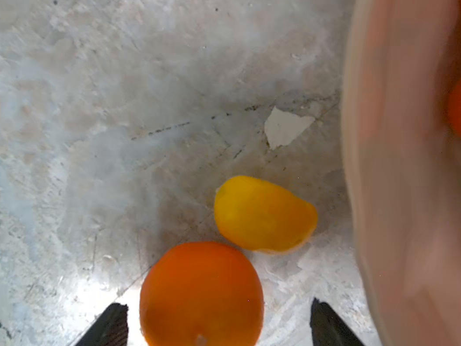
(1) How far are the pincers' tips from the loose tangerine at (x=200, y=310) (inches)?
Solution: 0.2
